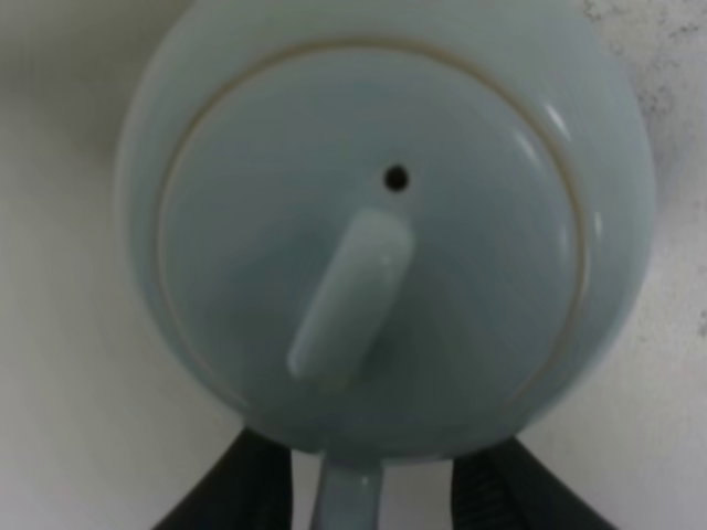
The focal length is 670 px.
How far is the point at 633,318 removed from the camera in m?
0.146

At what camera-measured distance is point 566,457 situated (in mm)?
158

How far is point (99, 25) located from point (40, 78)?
1.9 cm

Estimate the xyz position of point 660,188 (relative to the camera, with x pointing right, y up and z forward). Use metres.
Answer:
(0.062, 0.015, 0.137)

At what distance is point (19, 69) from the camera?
0.149 m

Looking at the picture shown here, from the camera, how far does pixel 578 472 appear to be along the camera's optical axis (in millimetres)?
159

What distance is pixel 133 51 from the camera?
0.473 ft

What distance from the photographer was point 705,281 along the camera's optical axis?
0.465 ft

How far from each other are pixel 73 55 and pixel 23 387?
0.278ft

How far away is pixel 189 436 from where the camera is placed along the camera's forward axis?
171 millimetres

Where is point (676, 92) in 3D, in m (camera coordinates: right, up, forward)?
(0.062, 0.032, 0.130)

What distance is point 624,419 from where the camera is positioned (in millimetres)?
154

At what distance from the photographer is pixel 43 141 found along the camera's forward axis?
153mm

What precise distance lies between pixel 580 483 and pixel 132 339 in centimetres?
11.3

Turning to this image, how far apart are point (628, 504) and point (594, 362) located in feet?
0.139

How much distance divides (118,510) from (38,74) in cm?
11.2

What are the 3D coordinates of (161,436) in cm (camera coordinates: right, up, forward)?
(-4.9, -4.5, 17.2)

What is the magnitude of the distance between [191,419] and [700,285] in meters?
0.122
